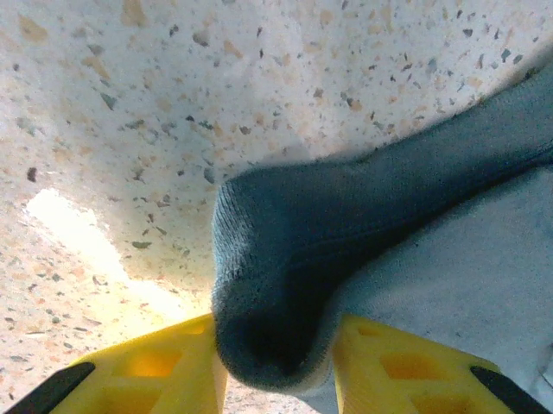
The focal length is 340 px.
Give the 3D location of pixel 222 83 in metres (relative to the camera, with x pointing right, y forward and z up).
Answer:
(-0.012, 0.072, 0.026)

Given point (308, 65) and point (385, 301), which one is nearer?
point (308, 65)

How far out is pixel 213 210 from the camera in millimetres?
87

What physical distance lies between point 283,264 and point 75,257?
5.2 centimetres

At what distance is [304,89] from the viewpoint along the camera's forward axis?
77mm

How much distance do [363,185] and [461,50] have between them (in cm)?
4.1

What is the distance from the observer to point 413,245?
3.74 inches

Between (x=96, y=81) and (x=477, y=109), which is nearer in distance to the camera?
(x=96, y=81)

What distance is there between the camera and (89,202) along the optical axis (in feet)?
0.253

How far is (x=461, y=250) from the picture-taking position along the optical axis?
0.102 metres

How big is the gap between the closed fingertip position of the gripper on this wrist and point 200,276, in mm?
27

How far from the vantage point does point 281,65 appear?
73 mm

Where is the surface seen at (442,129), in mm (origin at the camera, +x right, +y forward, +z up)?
(45, 90, 21)

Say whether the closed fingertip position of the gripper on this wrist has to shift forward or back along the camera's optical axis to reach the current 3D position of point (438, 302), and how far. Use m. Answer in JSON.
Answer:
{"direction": "forward", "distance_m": 0.019}

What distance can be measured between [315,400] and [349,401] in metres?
0.078

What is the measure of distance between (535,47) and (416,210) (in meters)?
0.053

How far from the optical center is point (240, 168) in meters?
0.083

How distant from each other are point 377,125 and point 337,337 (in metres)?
0.055

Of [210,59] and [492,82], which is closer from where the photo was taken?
[210,59]

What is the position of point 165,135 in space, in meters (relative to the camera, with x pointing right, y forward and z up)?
(-0.024, 0.074, 0.016)

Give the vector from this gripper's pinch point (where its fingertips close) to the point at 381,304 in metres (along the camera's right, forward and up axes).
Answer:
(0.030, 0.008, 0.005)

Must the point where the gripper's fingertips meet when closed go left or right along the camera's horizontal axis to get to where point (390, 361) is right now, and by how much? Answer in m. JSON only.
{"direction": "right", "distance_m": 0.023}

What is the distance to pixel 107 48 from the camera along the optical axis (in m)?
0.063

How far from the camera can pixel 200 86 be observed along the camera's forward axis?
2.79 inches

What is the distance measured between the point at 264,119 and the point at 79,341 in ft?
0.273
